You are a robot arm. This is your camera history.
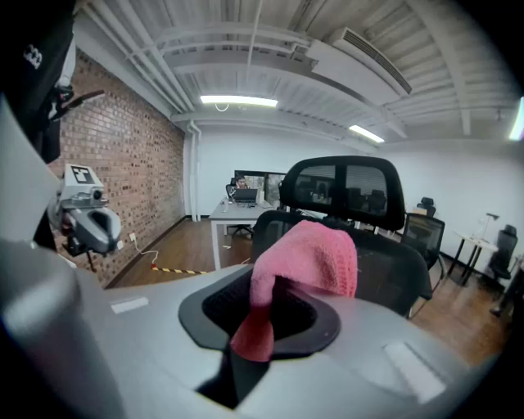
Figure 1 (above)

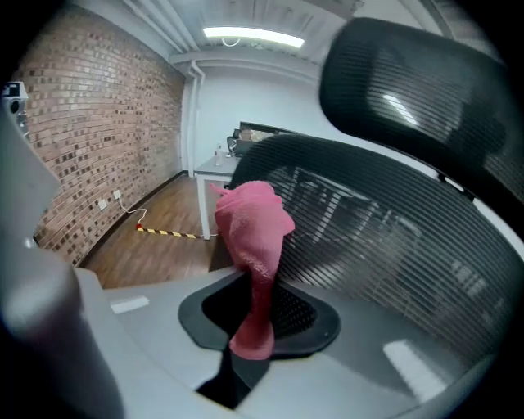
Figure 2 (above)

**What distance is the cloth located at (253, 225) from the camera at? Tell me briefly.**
Roughly 0.09 meters from the viewpoint.

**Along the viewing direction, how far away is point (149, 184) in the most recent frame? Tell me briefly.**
Approximately 1.61 meters.

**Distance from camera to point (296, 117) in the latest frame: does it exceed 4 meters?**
no

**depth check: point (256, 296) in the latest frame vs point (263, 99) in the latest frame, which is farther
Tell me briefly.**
I think point (263, 99) in the latest frame.

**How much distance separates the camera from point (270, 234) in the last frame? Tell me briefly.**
I'd say 0.10 meters.

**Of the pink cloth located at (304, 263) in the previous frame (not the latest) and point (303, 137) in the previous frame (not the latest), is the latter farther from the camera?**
yes

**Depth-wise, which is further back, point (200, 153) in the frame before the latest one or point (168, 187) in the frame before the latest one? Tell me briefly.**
point (200, 153) in the frame before the latest one

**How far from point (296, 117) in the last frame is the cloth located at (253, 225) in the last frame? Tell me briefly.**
3.10 meters

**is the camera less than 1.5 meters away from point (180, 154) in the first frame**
no

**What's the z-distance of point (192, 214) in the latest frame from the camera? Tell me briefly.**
Looks like 1.53 meters.

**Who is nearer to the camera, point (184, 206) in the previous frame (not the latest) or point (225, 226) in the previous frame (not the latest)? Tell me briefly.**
Point (225, 226) in the previous frame (not the latest) is closest.

